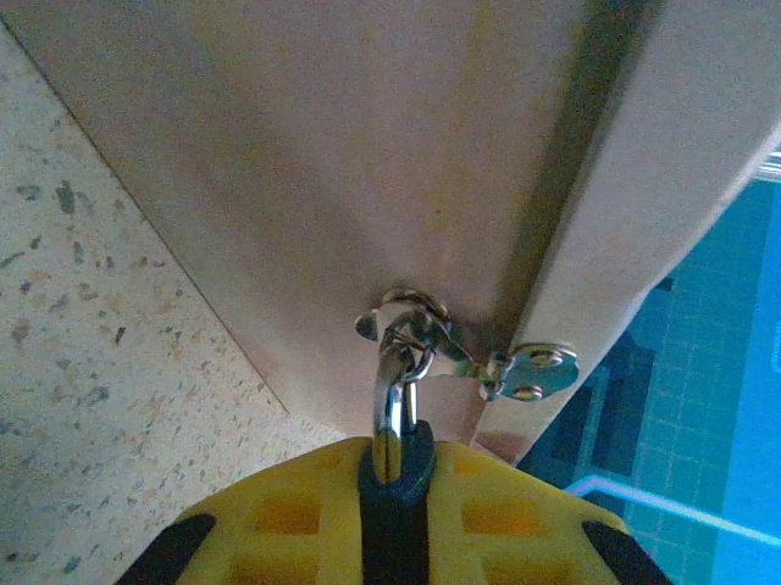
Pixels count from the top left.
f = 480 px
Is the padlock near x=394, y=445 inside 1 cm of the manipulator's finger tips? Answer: No
